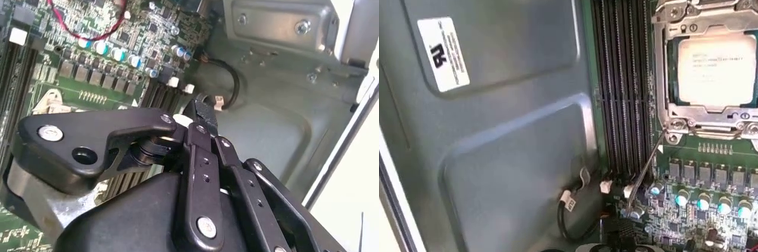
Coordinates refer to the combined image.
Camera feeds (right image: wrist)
Tip to tip, the white sticker at x=445, y=53 measures about 0.03 m.
In camera coordinates, the thin metal locking lever at x=649, y=159 has a depth of 0.22 m.
For the cpu cover at x=721, y=7 versus the white sticker at x=445, y=53, closer to the camera is the white sticker.
